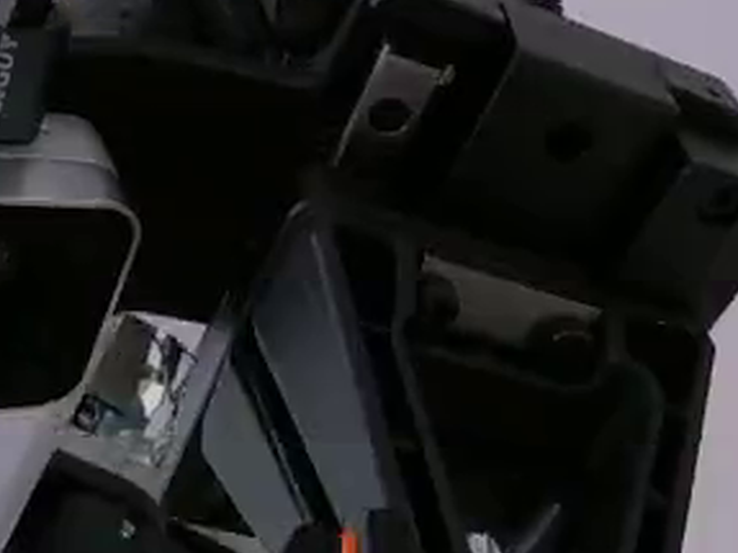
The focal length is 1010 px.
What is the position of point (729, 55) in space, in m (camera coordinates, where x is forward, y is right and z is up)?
(0.831, 0.298, 0.184)

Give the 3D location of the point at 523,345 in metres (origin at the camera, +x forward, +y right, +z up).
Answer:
(0.145, 0.022, -0.010)

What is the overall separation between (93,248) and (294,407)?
0.116 ft

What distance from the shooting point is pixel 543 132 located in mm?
142

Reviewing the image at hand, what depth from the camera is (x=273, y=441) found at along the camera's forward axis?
5.58 inches

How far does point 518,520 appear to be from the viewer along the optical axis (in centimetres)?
15.2

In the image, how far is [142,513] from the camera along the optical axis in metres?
0.450

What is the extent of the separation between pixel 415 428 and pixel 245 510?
3.9 centimetres

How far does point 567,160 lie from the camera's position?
5.72 inches

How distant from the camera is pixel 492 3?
0.141m

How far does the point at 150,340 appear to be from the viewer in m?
2.030

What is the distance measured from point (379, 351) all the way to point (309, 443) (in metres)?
0.016

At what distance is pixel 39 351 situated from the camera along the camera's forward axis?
0.485 ft

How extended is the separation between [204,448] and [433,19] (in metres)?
0.076

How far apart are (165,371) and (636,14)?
4.655 feet

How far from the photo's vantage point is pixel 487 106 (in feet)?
0.458

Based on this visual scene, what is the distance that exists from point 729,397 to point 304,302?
2.299 ft

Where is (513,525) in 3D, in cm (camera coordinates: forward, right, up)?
(15.3, 2.1, -3.7)
